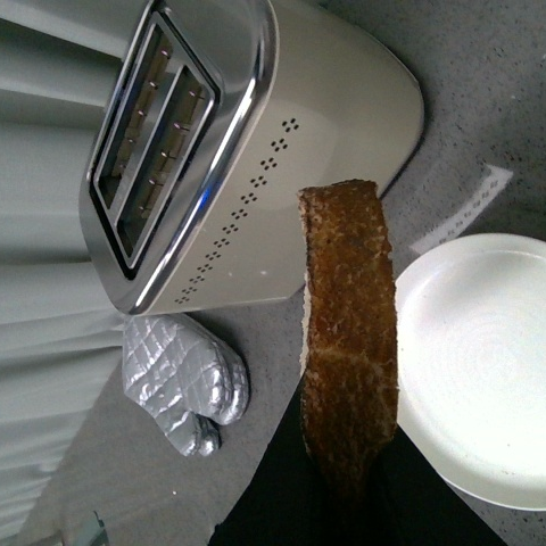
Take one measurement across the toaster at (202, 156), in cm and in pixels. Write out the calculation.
Actual size ≈ 25.5 cm
Edge pixels: (90, 156), (407, 156)
Size in pixels = 407 − 90 = 317 px
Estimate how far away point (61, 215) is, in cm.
48.6
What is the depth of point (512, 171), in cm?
31.0
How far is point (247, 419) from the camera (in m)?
0.53
